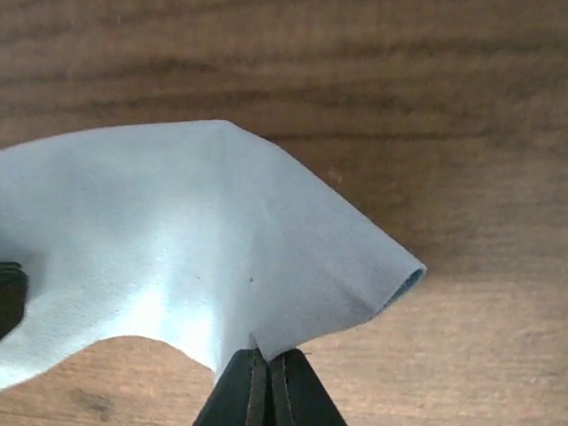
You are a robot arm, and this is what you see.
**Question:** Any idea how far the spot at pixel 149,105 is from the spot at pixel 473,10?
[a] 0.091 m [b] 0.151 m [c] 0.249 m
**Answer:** a

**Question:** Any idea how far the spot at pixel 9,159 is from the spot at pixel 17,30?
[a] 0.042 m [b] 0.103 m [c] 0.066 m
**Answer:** c

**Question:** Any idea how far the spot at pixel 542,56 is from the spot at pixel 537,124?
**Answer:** 0.017 m

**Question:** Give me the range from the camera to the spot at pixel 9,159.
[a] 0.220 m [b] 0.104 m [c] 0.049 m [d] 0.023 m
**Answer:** b

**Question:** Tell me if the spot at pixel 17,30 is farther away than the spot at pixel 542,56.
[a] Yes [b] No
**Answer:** a

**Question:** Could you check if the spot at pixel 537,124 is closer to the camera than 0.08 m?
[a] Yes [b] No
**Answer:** b

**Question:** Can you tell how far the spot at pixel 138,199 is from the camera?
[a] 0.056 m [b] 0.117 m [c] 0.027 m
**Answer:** b

